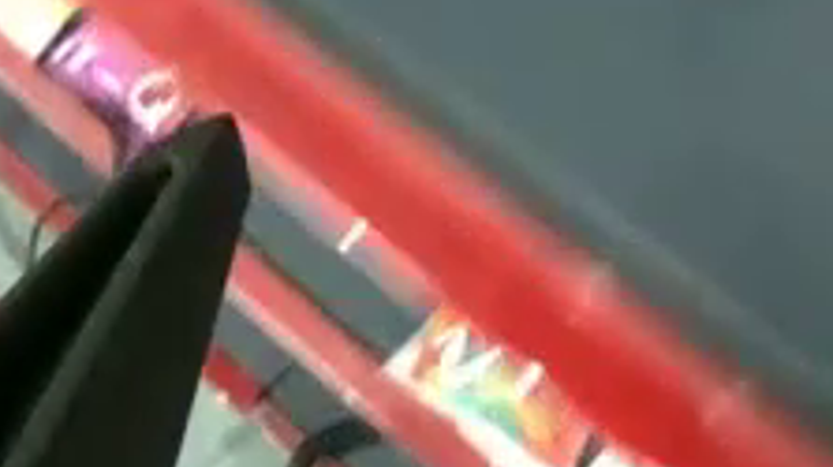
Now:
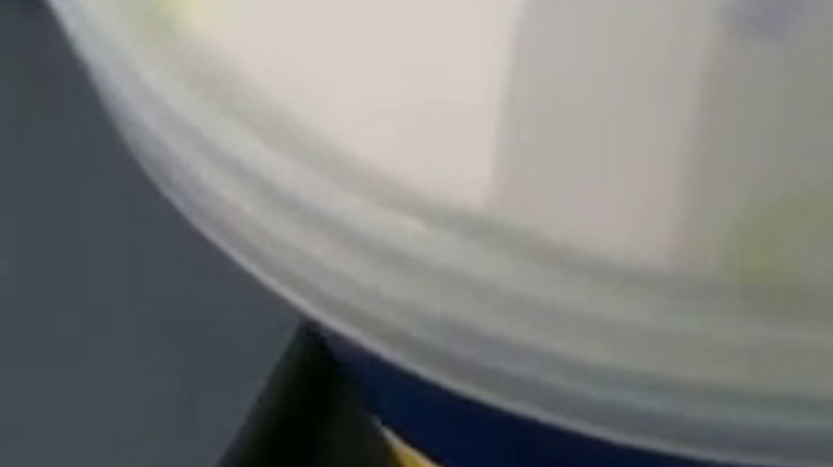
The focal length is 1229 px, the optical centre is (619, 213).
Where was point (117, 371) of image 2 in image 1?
out of view
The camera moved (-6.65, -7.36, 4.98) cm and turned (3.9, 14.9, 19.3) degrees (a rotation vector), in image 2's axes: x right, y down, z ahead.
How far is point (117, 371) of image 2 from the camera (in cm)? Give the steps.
Match in image 1: out of view, so can't triangulate
Depth ≈ 24.4 cm
